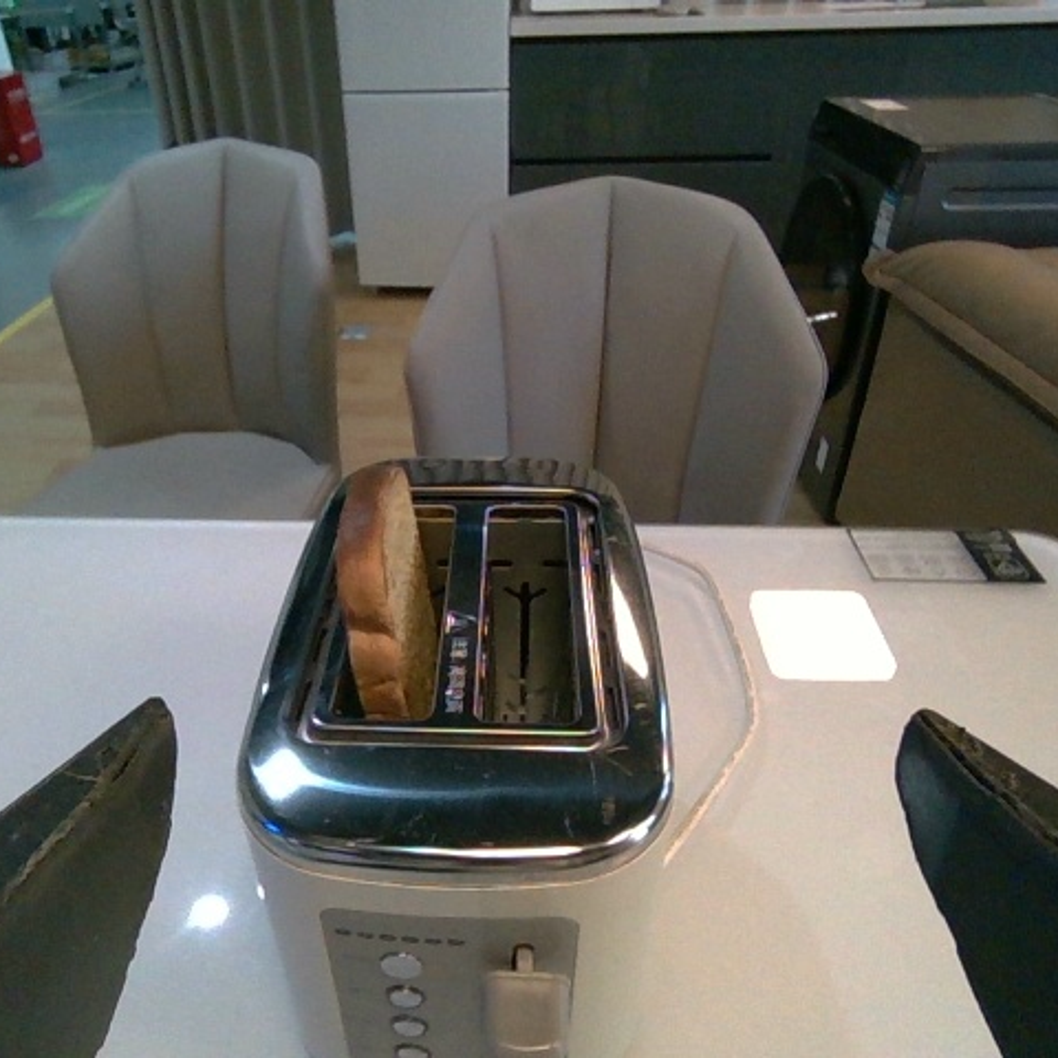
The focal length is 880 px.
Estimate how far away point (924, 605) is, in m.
0.662
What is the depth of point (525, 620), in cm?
46.5
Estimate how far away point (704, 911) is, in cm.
45.5
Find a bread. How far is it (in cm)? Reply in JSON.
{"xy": [382, 587], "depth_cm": 33.1}
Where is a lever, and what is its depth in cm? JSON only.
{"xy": [514, 1003], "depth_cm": 29.5}
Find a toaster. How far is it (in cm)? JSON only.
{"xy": [457, 772], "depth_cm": 28.8}
